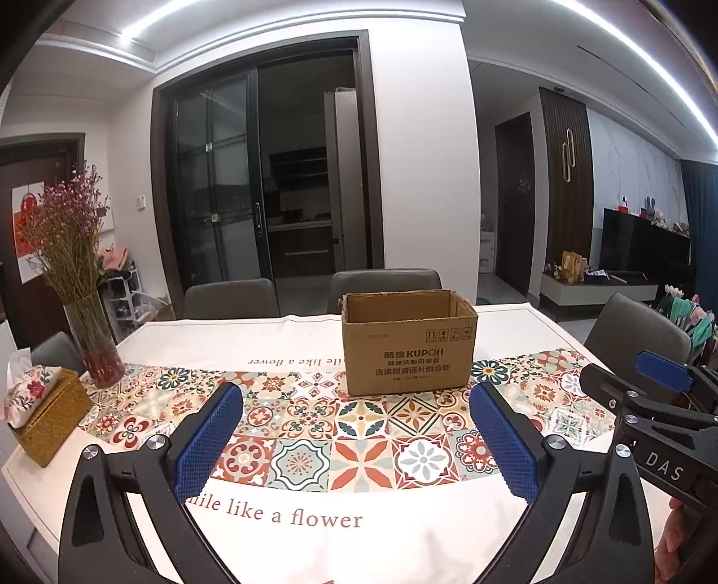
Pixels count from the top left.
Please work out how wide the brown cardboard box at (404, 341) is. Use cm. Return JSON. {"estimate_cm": 22.5}
